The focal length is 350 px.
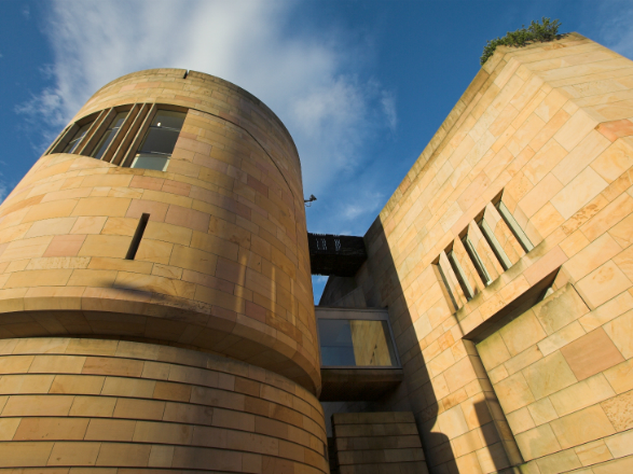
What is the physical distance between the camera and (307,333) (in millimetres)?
10856

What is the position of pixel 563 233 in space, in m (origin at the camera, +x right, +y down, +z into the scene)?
(6.80, -0.10, 9.53)

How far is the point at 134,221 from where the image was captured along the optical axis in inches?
353

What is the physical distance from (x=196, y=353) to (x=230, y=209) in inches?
175

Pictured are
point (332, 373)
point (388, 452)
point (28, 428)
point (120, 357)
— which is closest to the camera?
point (28, 428)

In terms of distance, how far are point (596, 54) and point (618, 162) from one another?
578 centimetres

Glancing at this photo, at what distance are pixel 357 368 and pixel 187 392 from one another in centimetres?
916

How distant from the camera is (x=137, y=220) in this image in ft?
29.5

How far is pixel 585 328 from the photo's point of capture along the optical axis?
8.85m

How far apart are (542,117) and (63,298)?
1376 centimetres

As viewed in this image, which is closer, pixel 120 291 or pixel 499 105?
pixel 120 291

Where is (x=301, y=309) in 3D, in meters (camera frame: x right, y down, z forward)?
(-0.47, 2.31, 11.09)

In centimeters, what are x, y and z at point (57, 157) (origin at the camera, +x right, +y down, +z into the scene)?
(-837, -256, 1144)

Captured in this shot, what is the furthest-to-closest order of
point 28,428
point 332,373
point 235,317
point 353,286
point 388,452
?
point 353,286 > point 332,373 > point 388,452 > point 235,317 > point 28,428

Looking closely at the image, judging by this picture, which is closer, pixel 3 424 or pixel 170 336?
pixel 3 424

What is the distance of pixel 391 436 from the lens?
12609 millimetres

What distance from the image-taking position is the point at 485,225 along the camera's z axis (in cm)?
1259

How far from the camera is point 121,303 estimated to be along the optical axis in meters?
7.32

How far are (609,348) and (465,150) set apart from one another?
28.1ft

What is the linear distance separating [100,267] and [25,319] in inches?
65.3

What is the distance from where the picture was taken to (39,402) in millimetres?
6281

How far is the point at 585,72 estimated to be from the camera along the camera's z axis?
1100 cm

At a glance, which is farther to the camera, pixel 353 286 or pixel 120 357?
pixel 353 286
